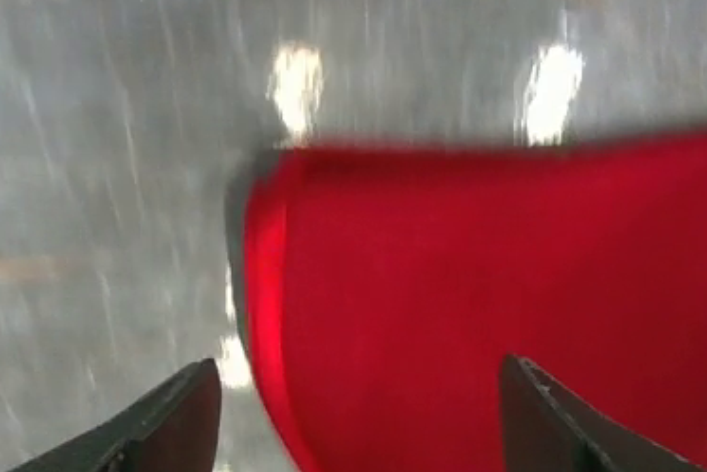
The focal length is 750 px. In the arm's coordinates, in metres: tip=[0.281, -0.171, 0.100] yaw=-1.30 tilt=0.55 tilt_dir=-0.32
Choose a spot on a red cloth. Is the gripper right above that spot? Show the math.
Red cloth: pixel (647, 268)
Where the gripper would land: (269, 239)
Offset right in the image ≈ 0.144 m
Offset up in the image ≈ -0.032 m
Image right, in the arm's axes = (cos(yaw), sin(yaw)) = (cos(-1.30), sin(-1.30)) = (0.267, -0.964)
Image up, in the arm's axes = (-sin(yaw), cos(yaw)) = (0.964, 0.267)
Move = offset right * image right + offset up * image up = 0.144 * (0.267, -0.964) + (-0.032) * (0.964, 0.267) = (0.008, -0.147) m
Target = tip + move = (0.281, -0.171) + (0.008, -0.147) = (0.289, -0.318) m
Distance to move = sqrt(0.008^2 + (-0.147)^2) = 0.147 m
Lined up (within 0.02 m)? 0.147 >= 0.02, so no
